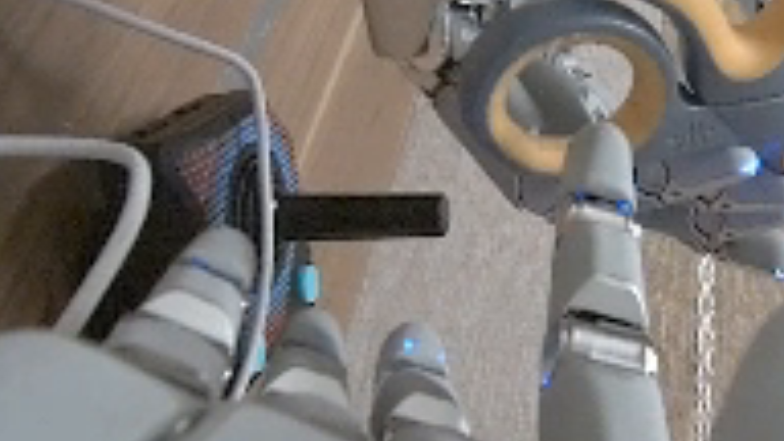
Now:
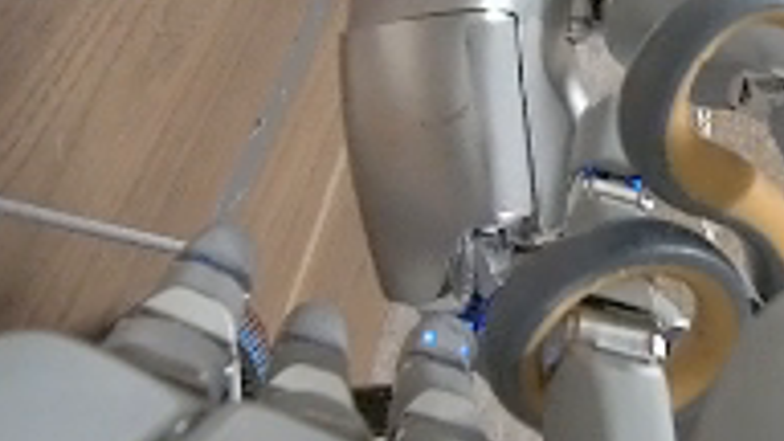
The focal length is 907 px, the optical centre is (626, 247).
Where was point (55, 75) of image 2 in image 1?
out of view
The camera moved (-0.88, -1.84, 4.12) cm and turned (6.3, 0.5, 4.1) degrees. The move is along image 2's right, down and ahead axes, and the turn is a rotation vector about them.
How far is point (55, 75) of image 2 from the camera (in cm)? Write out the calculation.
Match in image 1: out of view, so can't triangulate
Estimated depth ≈ 30.9 cm
